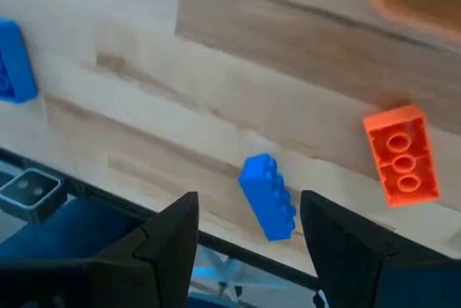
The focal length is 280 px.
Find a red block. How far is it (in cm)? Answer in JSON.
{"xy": [394, 127], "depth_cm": 17.4}
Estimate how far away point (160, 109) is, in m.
0.230
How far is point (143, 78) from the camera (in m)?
0.220
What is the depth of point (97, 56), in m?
0.221
